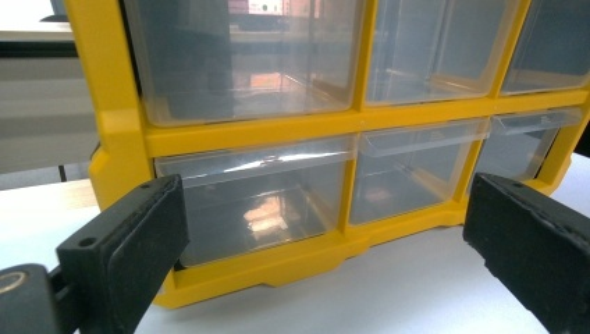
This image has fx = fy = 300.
[request] depth check: pixel (522, 41) vs pixel (345, 117), which is farther
[reply] Pixel (522, 41).
[request] What's the distance from my viewpoint to pixel (537, 248)?
[reply] 0.059 metres.
[request] Is pixel (295, 224) out past 0.3 metres from the camera? (yes/no)
[reply] No.
[request] I'm wondering how far pixel (522, 41) is from pixel (444, 29).
[reply] 0.079 metres.
[request] Not the pixel distance, the real one: how far is pixel (458, 42) from pixel (483, 306)?
[reply] 0.179 metres.
